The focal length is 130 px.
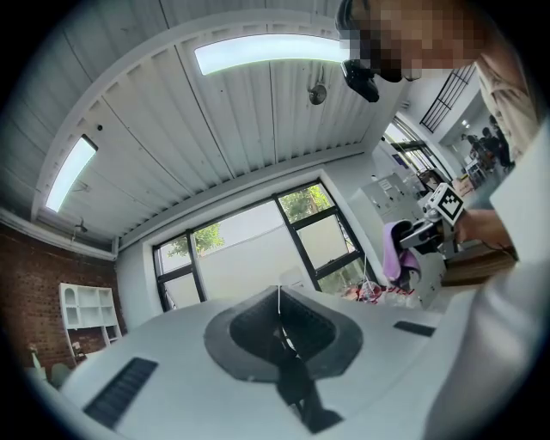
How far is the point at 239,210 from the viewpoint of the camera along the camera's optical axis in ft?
7.340

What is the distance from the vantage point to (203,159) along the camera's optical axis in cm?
142.8

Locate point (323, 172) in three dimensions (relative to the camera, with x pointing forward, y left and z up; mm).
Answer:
(2156, -830, 855)

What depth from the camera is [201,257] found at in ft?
6.598

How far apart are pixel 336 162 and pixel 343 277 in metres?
2.084

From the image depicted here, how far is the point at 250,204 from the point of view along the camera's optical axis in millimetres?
2259

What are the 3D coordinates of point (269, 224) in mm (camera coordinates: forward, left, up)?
(2190, 125, -75)

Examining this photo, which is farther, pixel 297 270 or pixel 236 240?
pixel 236 240

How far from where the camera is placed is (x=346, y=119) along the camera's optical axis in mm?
1630

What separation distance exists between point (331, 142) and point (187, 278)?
11.635 feet

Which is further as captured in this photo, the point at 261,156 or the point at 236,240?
the point at 236,240

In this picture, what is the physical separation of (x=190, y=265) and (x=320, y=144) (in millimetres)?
3068

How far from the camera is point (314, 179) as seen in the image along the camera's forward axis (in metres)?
2.370

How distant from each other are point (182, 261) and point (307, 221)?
2.361 meters

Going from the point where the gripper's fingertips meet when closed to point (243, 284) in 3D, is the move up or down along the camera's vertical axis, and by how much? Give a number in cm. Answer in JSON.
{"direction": "down", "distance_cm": 95.3}

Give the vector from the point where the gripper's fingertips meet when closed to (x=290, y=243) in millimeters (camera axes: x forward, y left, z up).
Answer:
(1939, -217, -321)

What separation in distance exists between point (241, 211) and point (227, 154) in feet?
3.312

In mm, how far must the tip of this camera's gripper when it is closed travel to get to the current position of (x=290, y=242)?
1978

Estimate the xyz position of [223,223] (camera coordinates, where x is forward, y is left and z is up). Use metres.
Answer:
(2.230, 0.966, -0.064)

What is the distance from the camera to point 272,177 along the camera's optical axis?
202.3cm

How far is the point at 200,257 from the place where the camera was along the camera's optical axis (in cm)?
201.2

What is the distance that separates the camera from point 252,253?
201.7cm

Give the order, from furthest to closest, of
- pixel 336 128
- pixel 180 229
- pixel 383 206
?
pixel 180 229 > pixel 336 128 > pixel 383 206

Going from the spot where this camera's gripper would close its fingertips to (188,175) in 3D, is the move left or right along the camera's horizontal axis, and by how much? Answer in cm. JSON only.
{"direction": "left", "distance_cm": 121.4}

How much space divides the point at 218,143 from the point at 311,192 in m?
1.755

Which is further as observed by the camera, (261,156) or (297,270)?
(261,156)

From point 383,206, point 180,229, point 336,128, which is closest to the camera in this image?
point 383,206
